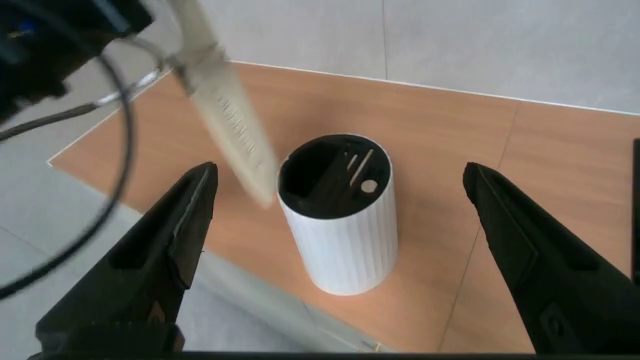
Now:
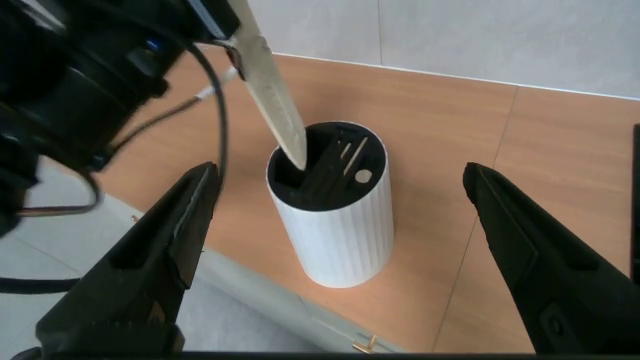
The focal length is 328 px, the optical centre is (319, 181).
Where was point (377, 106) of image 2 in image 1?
[382, 119]
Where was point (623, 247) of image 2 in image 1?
[624, 260]
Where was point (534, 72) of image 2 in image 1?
[535, 87]
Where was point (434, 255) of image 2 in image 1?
[438, 265]
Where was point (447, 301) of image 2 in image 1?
[450, 310]
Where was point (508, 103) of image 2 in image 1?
[510, 117]
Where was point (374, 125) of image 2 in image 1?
[379, 138]
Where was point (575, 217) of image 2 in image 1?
[576, 229]
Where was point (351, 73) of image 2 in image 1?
[357, 87]
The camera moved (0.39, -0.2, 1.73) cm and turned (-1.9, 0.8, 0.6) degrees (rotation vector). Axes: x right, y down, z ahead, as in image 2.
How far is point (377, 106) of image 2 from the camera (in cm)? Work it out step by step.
Same point in image 1: (382, 119)
Lens distortion: small
Corrected for the turn = (382, 119) rotated by (1.9, -0.8, -0.6) degrees = (377, 107)
Shift in y = 107 - 106 = 1 px, too small to triangulate
Depth ≈ 78.5 cm
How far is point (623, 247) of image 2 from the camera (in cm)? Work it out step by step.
Same point in image 1: (624, 260)
Lens distortion: small
Corrected for the turn = (624, 260) rotated by (1.9, -0.8, -0.6) degrees = (614, 245)
Shift in x = 614 - 623 = -9 px, too small to triangulate
Depth ≈ 46.2 cm
